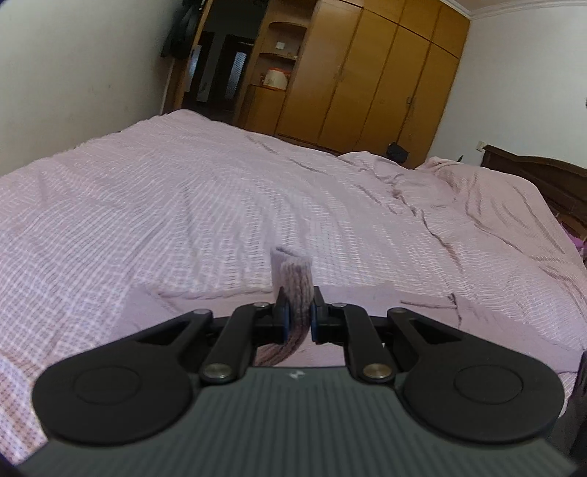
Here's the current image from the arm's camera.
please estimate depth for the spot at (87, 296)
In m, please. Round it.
0.2 m
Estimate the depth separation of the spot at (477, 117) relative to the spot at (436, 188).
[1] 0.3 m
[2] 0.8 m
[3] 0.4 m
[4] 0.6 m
[2] 0.8 m
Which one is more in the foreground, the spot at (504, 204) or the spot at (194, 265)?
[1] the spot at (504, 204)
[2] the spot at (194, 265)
[2] the spot at (194, 265)
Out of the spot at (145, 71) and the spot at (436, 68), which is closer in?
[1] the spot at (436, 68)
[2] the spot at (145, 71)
[2] the spot at (145, 71)
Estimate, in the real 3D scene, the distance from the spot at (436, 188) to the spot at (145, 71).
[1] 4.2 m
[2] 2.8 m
[2] 2.8 m
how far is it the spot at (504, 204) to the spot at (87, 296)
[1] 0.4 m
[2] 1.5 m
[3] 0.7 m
[2] 1.5 m
